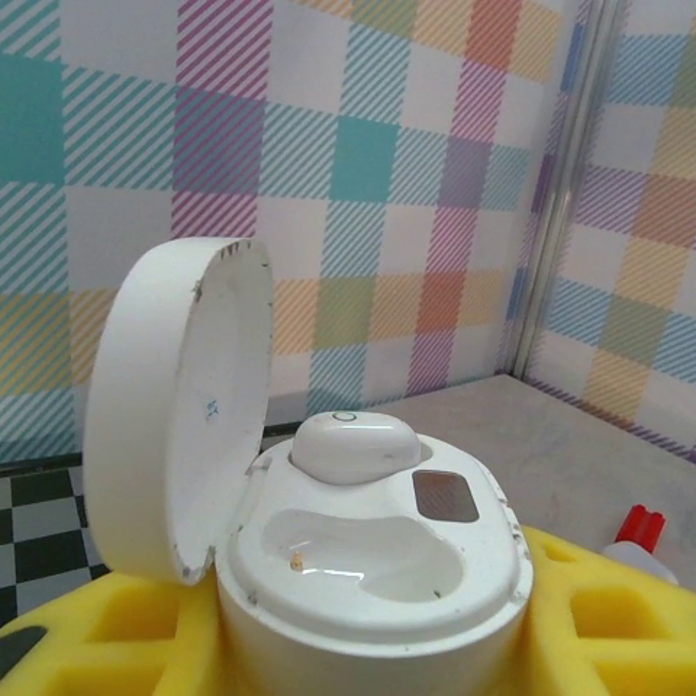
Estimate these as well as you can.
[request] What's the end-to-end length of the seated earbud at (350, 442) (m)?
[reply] Approx. 0.020 metres.
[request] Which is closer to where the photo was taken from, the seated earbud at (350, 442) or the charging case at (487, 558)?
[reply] The charging case.
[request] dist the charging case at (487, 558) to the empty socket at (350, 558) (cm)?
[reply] Approx. 1.6 centimetres.
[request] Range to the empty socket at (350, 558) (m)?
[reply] Approx. 0.066 metres.
